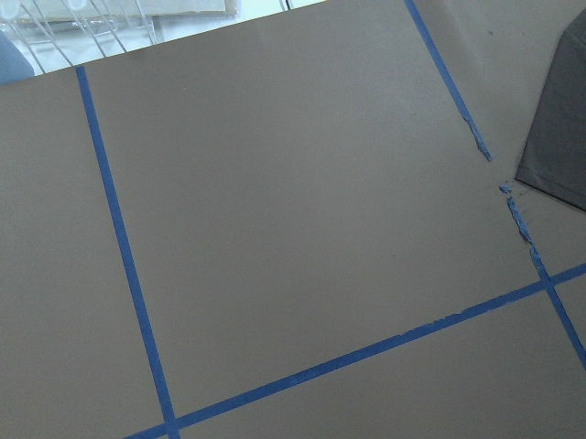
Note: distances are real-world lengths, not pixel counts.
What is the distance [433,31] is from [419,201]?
0.730 feet

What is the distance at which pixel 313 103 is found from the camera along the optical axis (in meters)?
0.49

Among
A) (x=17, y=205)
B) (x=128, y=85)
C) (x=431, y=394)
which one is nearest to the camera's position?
(x=431, y=394)

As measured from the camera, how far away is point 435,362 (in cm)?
42.2

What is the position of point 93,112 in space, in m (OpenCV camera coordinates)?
(-0.223, -0.123, 0.475)

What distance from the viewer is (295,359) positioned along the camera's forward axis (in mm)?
417

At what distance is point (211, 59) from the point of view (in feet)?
1.64

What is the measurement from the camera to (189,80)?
49.0cm

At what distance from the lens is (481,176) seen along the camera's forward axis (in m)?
0.48

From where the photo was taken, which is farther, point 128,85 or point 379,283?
point 128,85

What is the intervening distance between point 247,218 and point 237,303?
8.9 cm

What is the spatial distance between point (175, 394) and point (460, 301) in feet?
0.98

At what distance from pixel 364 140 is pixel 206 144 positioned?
17.7 centimetres

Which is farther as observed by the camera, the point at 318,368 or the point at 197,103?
the point at 197,103

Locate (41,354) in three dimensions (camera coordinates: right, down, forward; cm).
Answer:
(-24.2, 12.7, 40.8)

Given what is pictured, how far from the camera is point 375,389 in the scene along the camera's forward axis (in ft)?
1.36

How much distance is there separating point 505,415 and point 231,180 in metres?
0.36

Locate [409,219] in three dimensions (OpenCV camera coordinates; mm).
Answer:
(125, -3, 459)

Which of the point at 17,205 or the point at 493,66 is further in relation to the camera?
the point at 493,66

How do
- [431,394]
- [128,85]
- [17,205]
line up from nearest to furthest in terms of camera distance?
[431,394] < [17,205] < [128,85]

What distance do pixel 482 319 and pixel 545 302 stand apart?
0.235 ft

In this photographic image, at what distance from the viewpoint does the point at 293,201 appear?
1.505 ft

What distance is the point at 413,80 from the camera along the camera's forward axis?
0.50 meters
